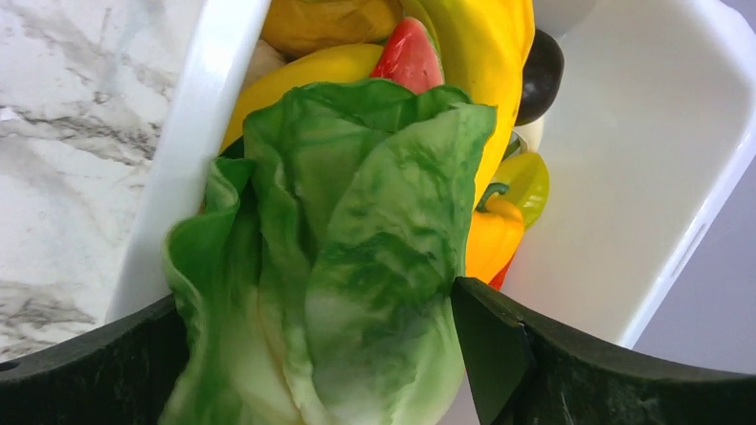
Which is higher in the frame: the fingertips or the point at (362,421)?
The fingertips.
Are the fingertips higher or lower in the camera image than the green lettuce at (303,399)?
Higher.
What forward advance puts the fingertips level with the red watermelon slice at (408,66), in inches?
3.4in.
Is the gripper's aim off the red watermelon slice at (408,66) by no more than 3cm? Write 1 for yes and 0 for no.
0
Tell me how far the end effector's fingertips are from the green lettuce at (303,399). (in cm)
4.1cm.
